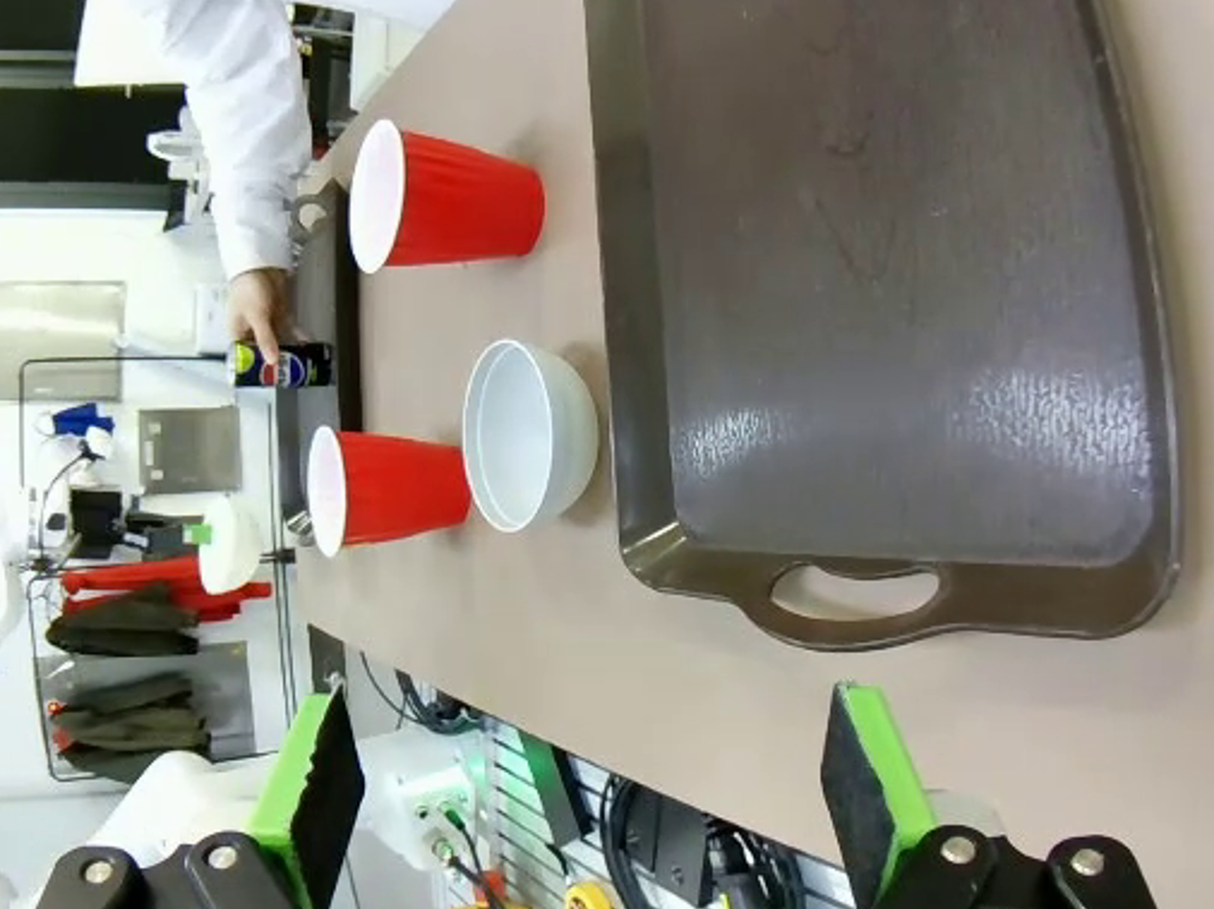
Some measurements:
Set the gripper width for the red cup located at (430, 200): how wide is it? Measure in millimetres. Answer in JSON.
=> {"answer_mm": 76}
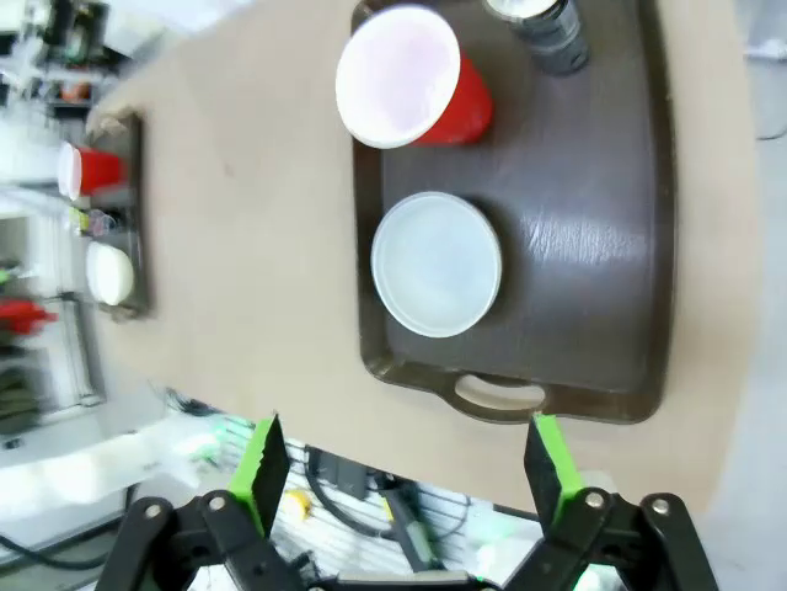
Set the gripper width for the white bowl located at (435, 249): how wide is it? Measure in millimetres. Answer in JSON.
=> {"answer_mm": 119}
